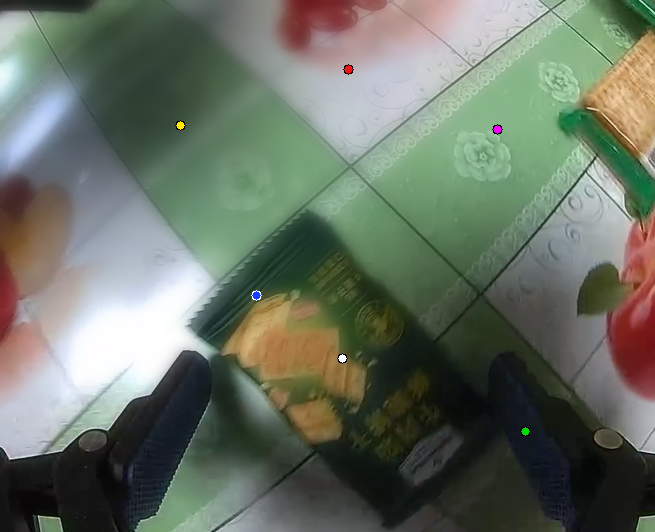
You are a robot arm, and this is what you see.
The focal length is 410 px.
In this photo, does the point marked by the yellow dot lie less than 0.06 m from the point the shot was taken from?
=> Nope
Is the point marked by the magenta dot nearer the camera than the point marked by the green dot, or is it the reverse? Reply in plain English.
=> It looks like the point marked by the green dot is nearer.
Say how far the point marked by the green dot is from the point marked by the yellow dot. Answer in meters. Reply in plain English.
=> It's about 0.147 m.
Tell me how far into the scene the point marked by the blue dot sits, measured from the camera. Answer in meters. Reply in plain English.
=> About 0.127 m from the camera.
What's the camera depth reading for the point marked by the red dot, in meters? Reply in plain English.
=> The camera is 0.142 m from the point marked by the red dot.
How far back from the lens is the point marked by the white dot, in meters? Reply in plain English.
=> Its depth is about 0.122 m.
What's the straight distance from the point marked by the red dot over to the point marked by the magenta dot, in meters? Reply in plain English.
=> I get 0.060 m.
